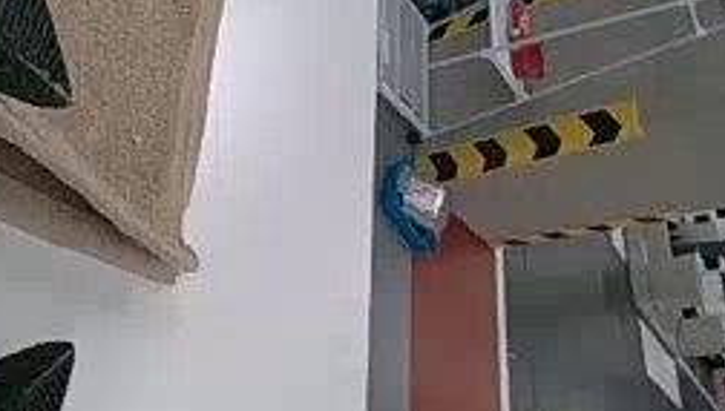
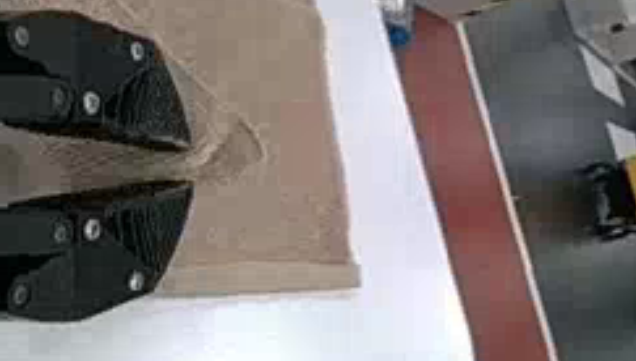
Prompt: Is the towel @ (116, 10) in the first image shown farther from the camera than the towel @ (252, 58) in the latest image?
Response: No

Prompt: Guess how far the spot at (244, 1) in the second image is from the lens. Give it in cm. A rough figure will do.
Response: 36 centimeters

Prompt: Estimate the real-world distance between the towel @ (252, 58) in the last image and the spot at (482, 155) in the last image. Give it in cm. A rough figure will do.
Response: 262 centimeters

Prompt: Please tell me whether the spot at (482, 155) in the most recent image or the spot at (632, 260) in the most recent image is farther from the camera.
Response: The spot at (632, 260) in the most recent image

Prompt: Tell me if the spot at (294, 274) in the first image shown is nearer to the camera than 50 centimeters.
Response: Yes

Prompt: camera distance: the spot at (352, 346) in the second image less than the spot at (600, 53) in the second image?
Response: Yes

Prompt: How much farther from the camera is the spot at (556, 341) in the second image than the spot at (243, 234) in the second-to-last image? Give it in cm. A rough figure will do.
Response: 258 centimeters

